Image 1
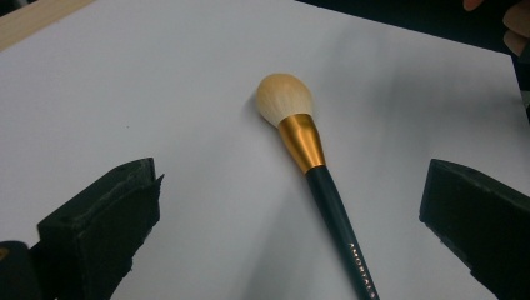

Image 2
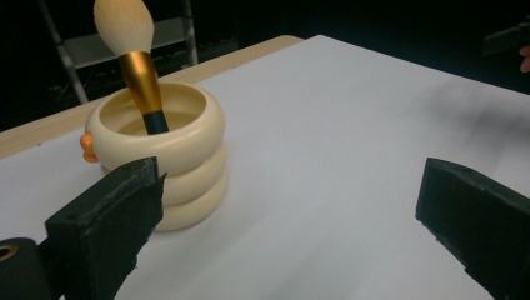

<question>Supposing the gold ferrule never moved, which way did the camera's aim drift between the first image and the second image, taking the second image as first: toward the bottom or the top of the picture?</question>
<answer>The top.</answer>
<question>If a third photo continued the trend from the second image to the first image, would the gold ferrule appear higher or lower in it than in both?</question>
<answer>Lower.</answer>
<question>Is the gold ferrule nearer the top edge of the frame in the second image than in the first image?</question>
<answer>Yes.</answer>
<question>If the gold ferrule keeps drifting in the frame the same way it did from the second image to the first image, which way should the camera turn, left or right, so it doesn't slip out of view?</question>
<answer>Right.</answer>
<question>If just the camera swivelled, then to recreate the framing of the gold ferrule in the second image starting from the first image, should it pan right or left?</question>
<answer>Right.</answer>
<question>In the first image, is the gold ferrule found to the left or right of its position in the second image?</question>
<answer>Right.</answer>
